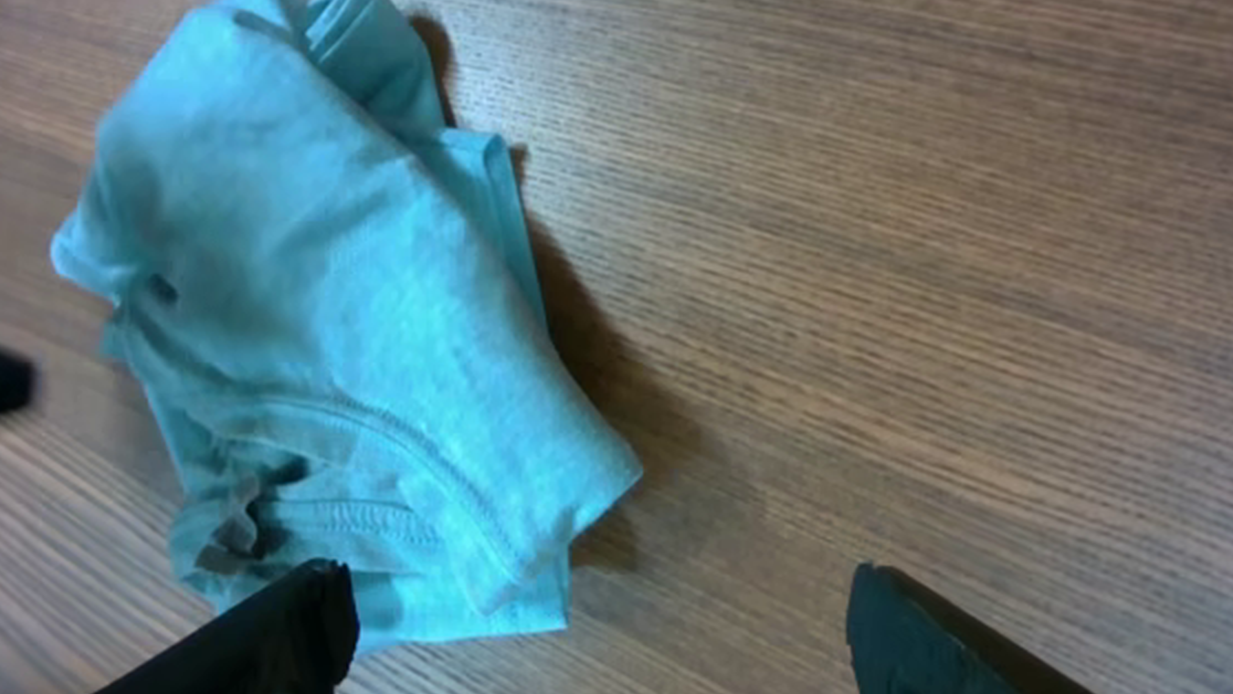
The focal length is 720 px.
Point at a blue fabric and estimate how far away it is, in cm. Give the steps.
Position in the image: (294, 237)
Endpoints: (195, 12), (457, 638)
Span in the image = sqrt((457 - 195)**2 + (638 - 12)**2) = 679 px
True span ~ 21.9 cm
Distance from the camera = focal length * true span / span in the image = 720 * 21.9 / 679 = 23.2 cm
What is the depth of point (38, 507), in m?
0.324
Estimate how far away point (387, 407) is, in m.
0.213
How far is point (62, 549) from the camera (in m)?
0.320
